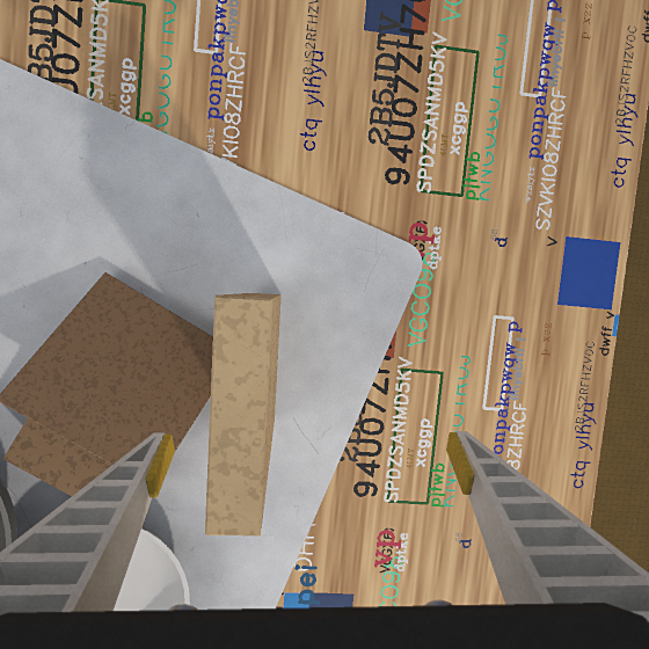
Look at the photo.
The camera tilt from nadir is 6 deg.
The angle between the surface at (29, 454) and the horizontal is 0 deg.
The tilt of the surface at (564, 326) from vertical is 90 deg.
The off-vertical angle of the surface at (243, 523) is 90 deg.
